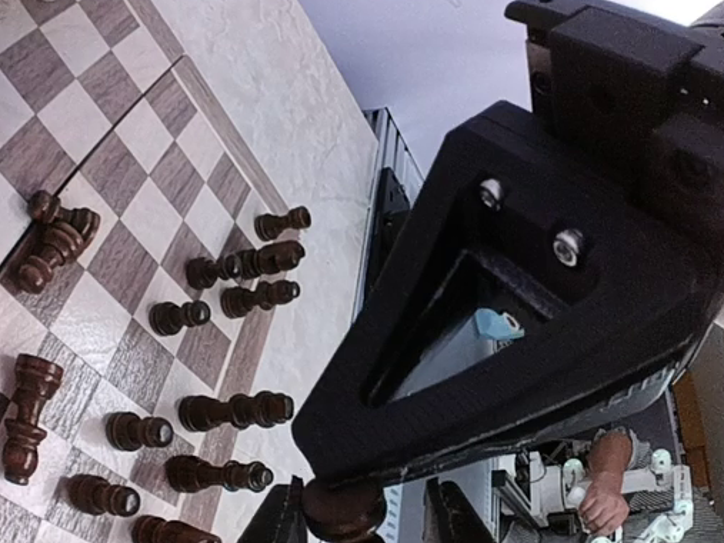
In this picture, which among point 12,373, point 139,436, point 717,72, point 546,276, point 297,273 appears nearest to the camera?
point 717,72

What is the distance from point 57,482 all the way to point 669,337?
187mm

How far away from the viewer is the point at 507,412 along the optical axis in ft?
0.272

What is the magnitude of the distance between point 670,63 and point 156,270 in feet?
0.686

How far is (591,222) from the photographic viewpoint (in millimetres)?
88

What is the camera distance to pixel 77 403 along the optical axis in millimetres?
163

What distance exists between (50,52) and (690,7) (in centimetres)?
68.0

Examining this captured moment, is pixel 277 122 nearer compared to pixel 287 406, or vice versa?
pixel 287 406

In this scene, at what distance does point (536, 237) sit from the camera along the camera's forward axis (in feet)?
0.321

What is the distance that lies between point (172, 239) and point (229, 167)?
0.228 ft

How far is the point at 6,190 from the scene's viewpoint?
14.9cm

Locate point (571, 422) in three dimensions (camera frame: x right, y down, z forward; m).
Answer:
(0.044, 0.032, 0.097)

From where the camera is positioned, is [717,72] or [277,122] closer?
[717,72]

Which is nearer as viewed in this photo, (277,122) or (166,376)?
(166,376)

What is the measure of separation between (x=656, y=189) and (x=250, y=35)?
0.377 m

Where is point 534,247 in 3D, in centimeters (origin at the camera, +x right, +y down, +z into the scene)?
(3.6, -0.5, 10.0)

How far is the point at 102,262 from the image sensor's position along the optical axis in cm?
18.8

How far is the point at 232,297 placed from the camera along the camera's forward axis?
254 mm

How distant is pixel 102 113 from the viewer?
0.649 ft

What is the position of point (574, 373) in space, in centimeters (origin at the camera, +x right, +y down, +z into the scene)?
(3.6, 1.8, 8.0)

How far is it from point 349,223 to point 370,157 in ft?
0.423

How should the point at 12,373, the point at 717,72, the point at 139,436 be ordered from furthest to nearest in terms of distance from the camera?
the point at 139,436 → the point at 12,373 → the point at 717,72

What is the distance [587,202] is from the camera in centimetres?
9.0
